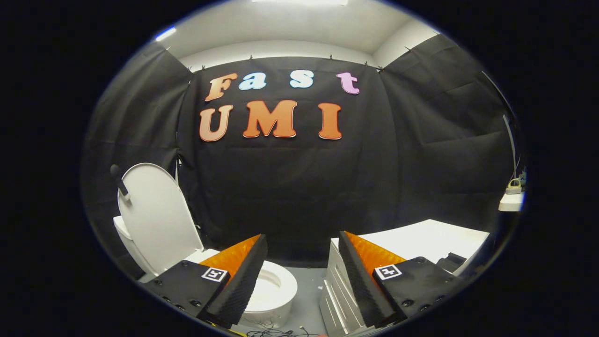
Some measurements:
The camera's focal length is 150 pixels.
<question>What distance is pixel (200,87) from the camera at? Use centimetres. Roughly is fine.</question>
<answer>The depth at pixel (200,87) is 110 cm.</answer>
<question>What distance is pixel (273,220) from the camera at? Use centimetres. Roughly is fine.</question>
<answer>The depth at pixel (273,220) is 119 cm.</answer>
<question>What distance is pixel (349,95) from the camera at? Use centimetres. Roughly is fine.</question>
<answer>The depth at pixel (349,95) is 113 cm.</answer>
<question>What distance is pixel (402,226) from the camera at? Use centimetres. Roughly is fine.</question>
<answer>The depth at pixel (402,226) is 108 cm.</answer>
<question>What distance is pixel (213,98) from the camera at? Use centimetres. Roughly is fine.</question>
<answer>The depth at pixel (213,98) is 111 cm.</answer>
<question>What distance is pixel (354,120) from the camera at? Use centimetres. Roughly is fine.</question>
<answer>The depth at pixel (354,120) is 112 cm.</answer>
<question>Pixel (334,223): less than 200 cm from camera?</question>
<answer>yes</answer>
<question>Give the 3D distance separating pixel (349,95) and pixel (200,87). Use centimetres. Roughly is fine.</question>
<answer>Pixel (349,95) and pixel (200,87) are 154 cm apart.</answer>
